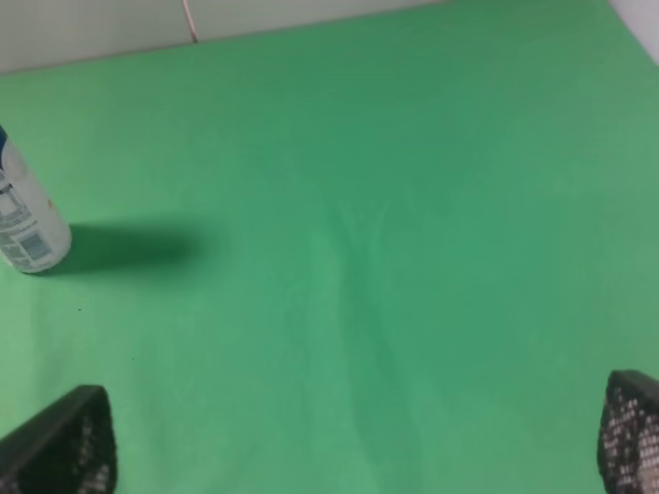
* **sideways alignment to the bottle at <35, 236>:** 19.5 centimeters to the left
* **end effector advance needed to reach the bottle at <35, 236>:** 28.7 centimeters
